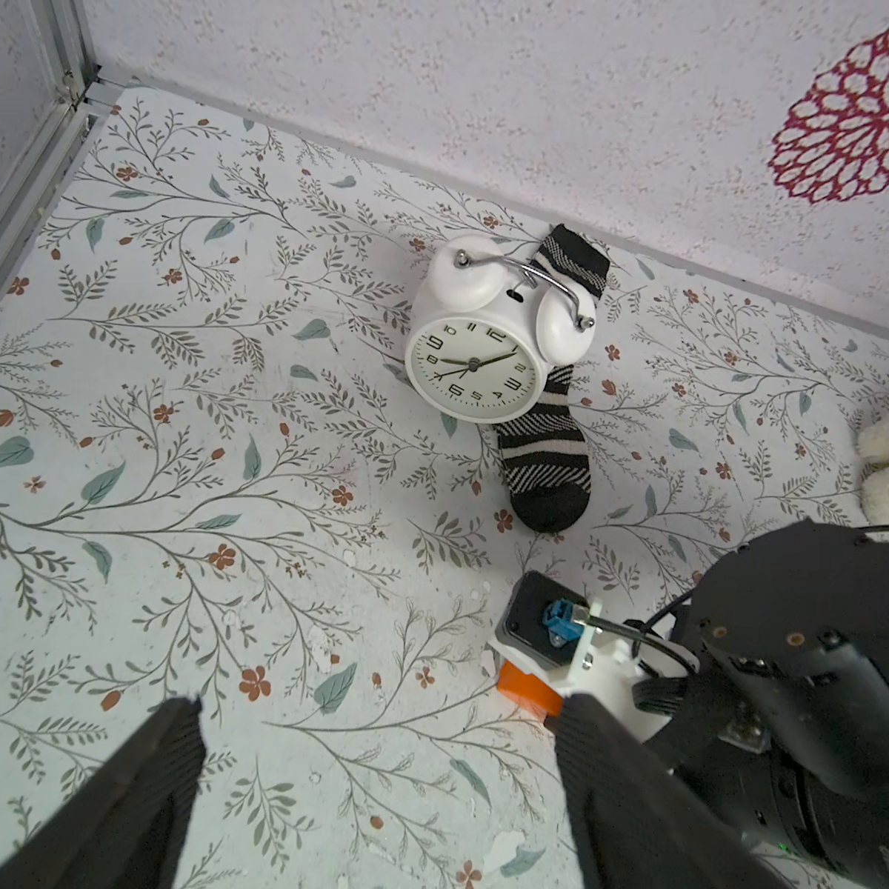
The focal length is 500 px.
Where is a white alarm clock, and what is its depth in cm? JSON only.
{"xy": [503, 319], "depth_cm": 30.5}
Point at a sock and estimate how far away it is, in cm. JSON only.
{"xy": [542, 439], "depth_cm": 40.6}
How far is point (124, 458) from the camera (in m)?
0.330
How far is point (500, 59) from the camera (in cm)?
43.9
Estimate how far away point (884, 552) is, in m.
0.155
